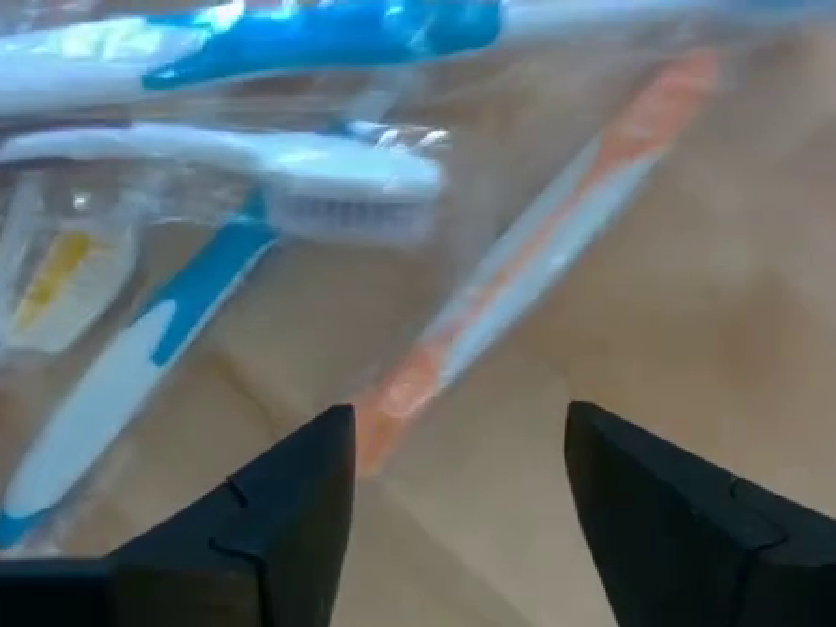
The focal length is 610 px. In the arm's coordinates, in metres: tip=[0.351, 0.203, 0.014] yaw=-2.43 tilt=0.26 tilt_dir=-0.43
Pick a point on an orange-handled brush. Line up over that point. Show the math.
Orange-handled brush: at (542, 236)
Where the gripper would land: (477, 409)
Error right in the picture ≈ 0.012 m
Error up in the picture ≈ 0.036 m
Picture right, in the arm's axes = (cos(yaw), sin(yaw)) = (cos(-2.43), sin(-2.43)) = (-0.757, -0.653)
Picture up, in the arm's axes = (-sin(yaw), cos(yaw)) = (0.653, -0.757)
Move = error right × picture right + error up × picture up = 0.012 × (-0.757, -0.653) + 0.036 × (0.653, -0.757) = (0.014, -0.035) m
Goal = tip + move = (0.351, 0.203) + (0.014, -0.035) = (0.365, 0.168) m
Length of the move = √(0.014² + (-0.035)²) = 0.038 m
Lined up before the move (within 0.02 m)? 0.038 ≥ 0.02, so no
